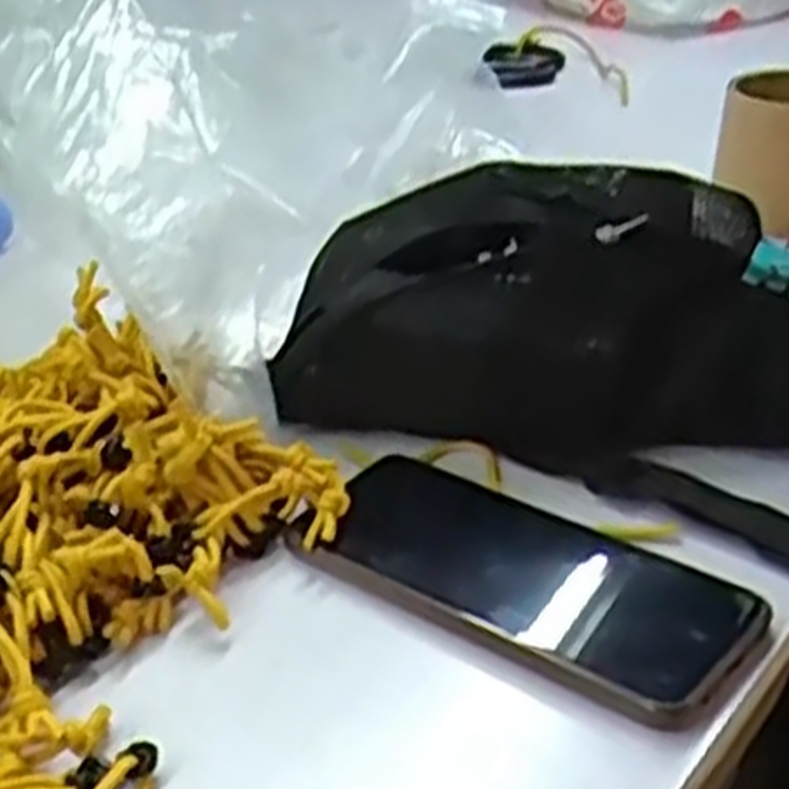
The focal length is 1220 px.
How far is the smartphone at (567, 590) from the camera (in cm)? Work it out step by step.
Edge pixels: (347, 482), (748, 653)
Actual size across the view: about 16.0 cm
Size in pixels = sqrt((748 - 347)^2 + (653 - 482)^2) = 436 px
Depth = focal length * actual size / size in pixels = 1220 * 16.0 / 436 = 44.8 cm
